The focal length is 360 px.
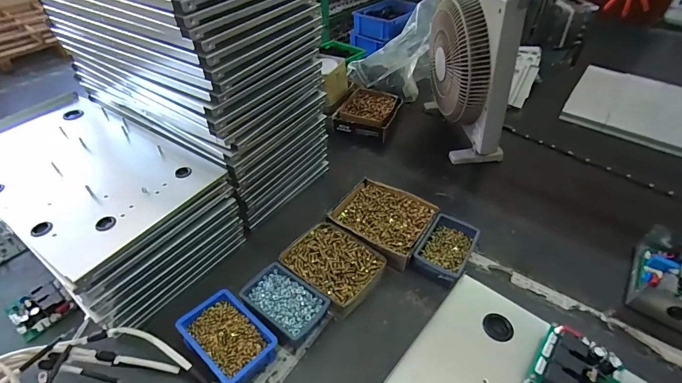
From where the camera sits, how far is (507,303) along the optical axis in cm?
57.0

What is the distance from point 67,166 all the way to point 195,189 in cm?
26.4

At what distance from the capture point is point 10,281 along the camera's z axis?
711 mm

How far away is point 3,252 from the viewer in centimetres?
75.9

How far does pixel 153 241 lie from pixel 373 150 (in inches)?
27.31

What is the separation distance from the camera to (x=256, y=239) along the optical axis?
2.655ft

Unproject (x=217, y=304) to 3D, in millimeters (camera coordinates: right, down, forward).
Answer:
(-217, 198, 631)

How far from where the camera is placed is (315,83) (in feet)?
2.64

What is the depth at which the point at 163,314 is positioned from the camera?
0.67m

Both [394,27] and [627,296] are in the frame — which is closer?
[627,296]

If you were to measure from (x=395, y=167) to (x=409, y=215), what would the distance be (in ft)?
0.86

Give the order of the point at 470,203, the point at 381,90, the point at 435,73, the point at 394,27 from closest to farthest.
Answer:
the point at 470,203 → the point at 435,73 → the point at 381,90 → the point at 394,27

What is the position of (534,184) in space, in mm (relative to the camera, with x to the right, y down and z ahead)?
(673, -23, 1244)

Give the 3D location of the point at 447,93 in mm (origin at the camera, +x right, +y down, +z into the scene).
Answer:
(308, -284, 1038)

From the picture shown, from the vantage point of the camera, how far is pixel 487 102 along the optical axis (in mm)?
930

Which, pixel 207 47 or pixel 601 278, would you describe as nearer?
pixel 207 47

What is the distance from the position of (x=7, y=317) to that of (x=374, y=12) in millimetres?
1767

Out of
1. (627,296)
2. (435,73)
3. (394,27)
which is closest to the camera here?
(627,296)

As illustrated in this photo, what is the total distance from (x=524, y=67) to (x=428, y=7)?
0.49 meters

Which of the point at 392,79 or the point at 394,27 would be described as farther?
the point at 394,27

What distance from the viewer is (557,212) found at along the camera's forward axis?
100.0cm

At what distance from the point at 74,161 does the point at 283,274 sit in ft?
1.49

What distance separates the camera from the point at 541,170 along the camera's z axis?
123.1 cm
